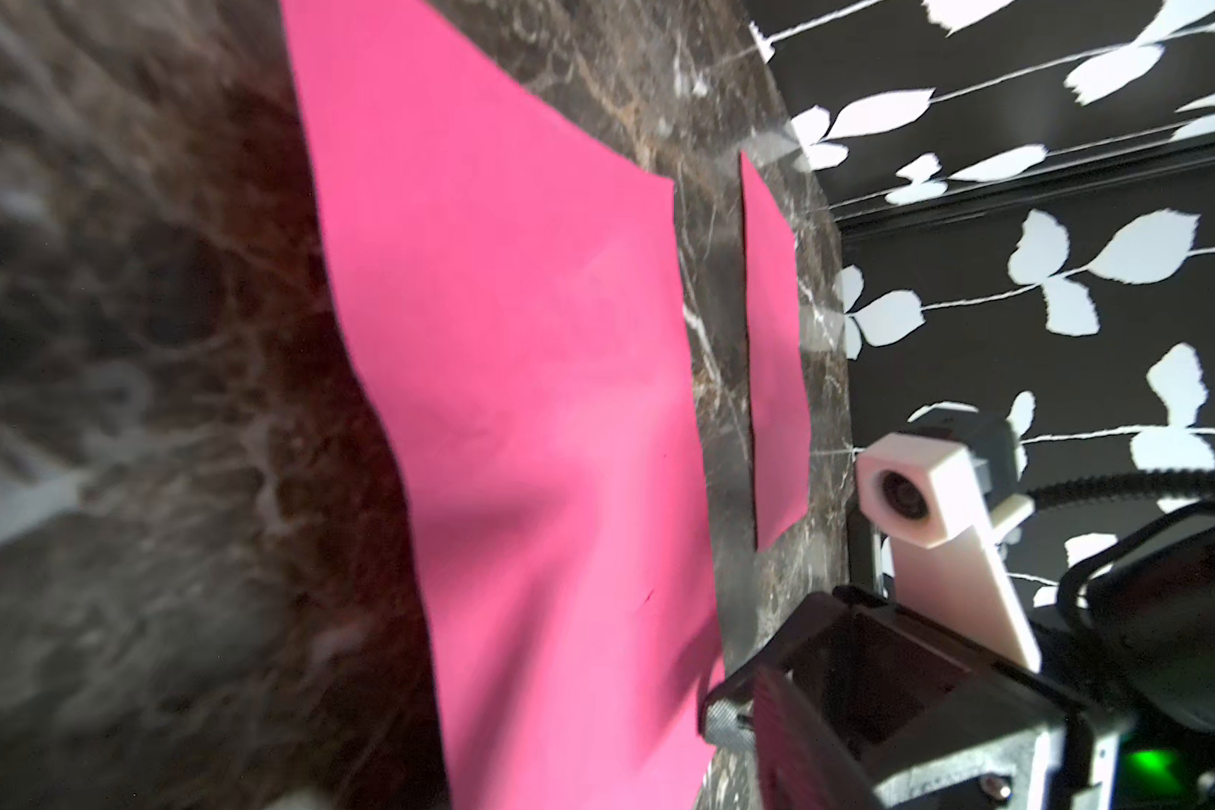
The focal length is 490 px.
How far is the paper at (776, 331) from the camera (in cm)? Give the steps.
True span ≈ 21.4 cm
Endpoints: (771, 193), (785, 530)
Span in the image = √((785 - 771)² + (530 - 193)²) = 337 px
Depth = focal length × true span / span in the image = 490 × 21.4 / 337 = 31.1 cm
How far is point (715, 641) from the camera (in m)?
0.198
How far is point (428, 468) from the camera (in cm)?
8.4
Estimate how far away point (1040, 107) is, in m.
0.502
